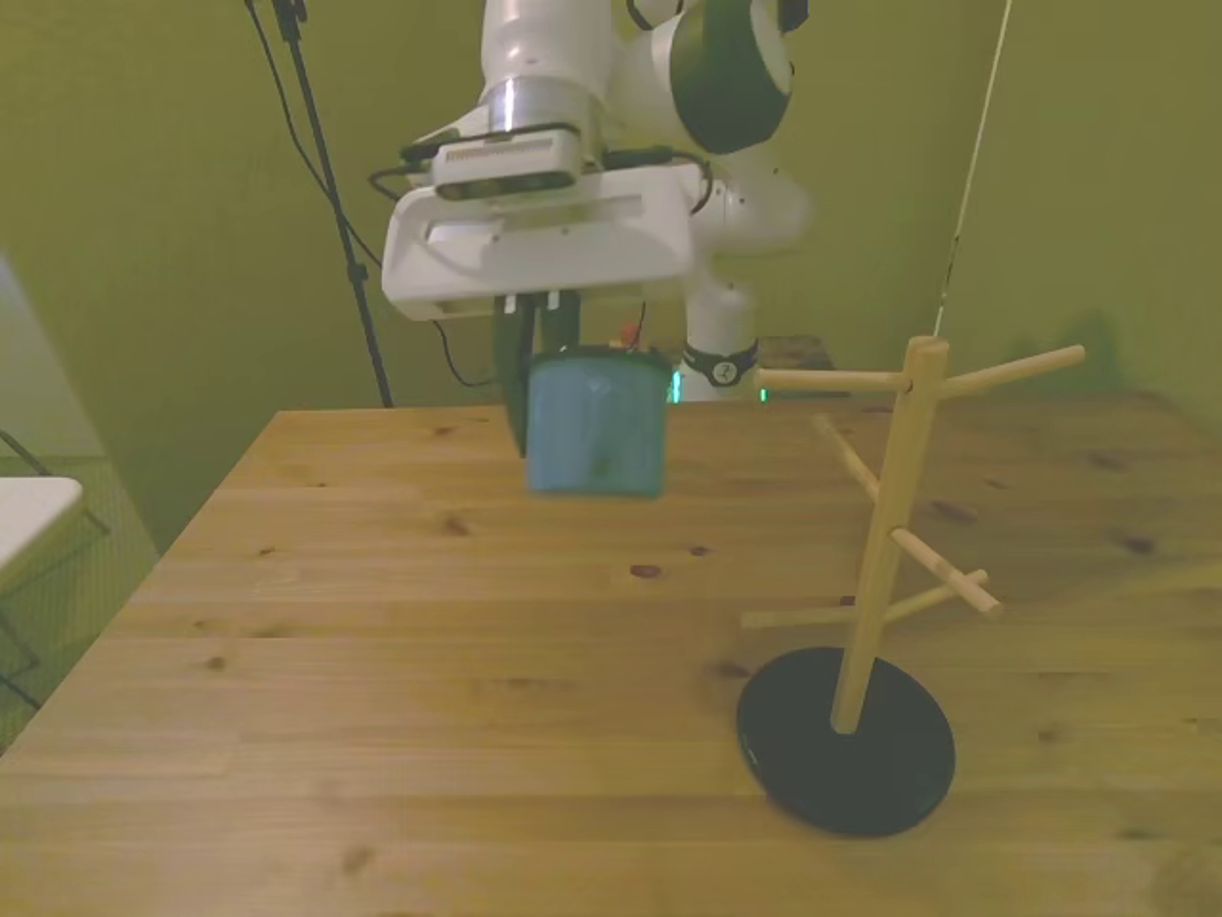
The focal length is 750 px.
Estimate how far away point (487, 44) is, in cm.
48.4
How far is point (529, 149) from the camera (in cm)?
45.6
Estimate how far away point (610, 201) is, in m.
0.456
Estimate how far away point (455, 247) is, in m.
0.472
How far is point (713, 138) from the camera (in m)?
0.515
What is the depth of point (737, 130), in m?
0.504
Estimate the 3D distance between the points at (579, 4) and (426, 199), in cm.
15.6
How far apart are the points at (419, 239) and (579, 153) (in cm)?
11.5
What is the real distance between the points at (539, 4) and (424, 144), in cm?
11.1
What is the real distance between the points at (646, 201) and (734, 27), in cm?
13.6
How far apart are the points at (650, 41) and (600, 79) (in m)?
0.053
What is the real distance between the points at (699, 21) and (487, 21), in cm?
13.7
